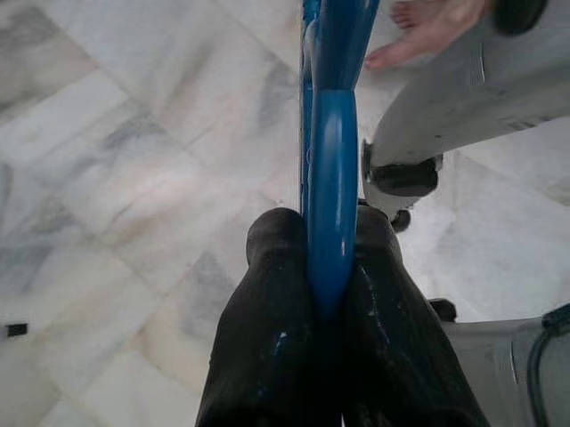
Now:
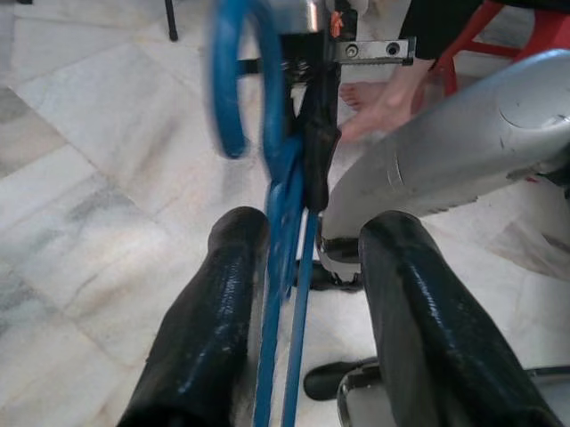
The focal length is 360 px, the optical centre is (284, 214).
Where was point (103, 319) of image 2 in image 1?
[139, 248]
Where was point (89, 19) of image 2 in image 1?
out of view
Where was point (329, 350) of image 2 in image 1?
hidden
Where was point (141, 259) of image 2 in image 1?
[174, 190]
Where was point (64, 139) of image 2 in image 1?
[95, 63]
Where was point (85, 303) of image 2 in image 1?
[121, 231]
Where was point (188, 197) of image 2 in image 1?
[222, 127]
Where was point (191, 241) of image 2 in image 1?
[225, 173]
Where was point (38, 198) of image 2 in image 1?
[73, 125]
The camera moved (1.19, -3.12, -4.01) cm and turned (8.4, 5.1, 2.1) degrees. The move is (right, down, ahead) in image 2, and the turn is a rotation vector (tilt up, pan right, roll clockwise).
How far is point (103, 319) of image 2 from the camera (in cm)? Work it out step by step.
Match in image 1: (139, 248)
Lens distortion: small
Without the rotation = (139, 248) rotated by (-8.4, -5.1, -2.1) degrees = (98, 311)
Disparity in y = 311 − 319 = -8 px, too small to triangulate
Depth ≈ 78.0 cm
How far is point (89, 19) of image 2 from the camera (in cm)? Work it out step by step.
Match in image 1: out of view, so can't triangulate
Depth ≈ 102.6 cm
